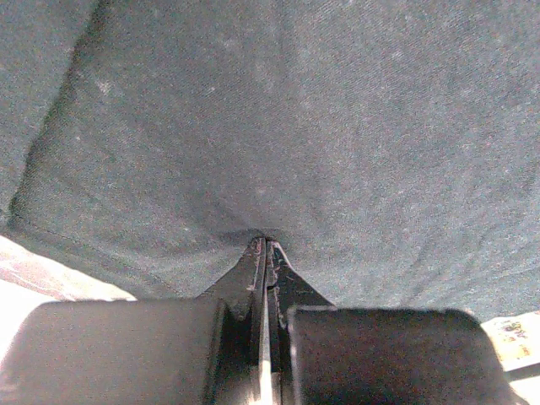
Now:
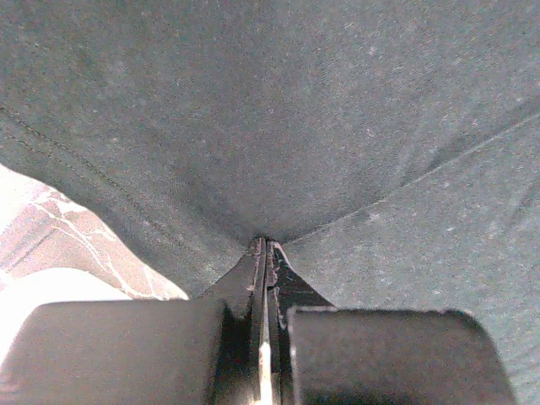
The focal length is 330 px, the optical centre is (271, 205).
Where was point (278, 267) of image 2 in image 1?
on the gripper
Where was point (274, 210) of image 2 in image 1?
moved
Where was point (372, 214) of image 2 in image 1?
[103, 86]
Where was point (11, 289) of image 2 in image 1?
out of view
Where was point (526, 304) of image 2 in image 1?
[378, 189]
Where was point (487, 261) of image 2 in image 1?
[292, 133]
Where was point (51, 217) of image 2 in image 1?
out of view
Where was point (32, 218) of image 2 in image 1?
out of view
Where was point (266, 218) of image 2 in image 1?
moved
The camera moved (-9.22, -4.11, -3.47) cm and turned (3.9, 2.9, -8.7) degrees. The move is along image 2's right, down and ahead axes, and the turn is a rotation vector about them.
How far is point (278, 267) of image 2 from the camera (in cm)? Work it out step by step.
In image 1: it moves with the camera, so can't triangulate
Depth by eye ≈ 10.8 cm
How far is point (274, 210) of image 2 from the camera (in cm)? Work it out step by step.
In image 1: it moved, so can't triangulate
Depth by eye ≈ 13.4 cm
